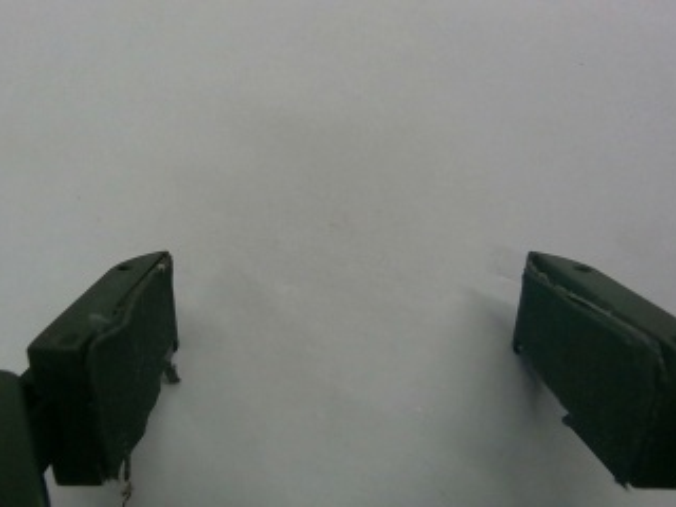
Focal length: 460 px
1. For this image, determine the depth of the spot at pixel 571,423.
~0.078 m.
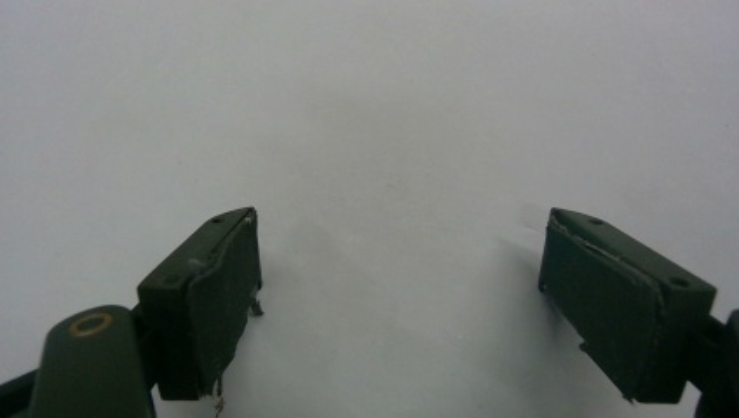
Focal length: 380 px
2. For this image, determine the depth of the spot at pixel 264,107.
~0.136 m.
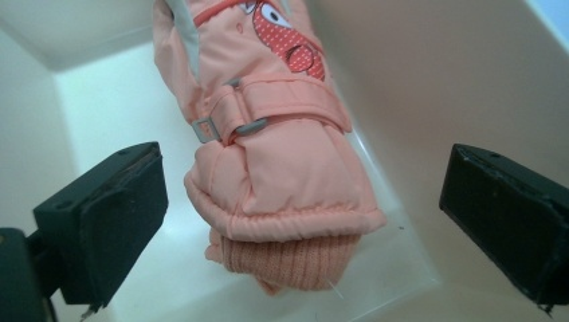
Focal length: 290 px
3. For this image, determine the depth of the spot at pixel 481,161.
~0.077 m.
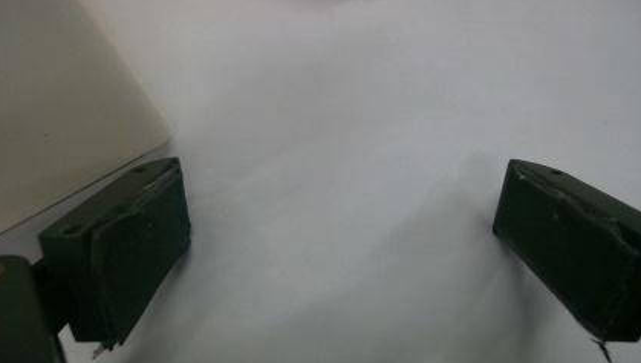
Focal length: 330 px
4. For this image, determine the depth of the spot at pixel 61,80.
~0.071 m.
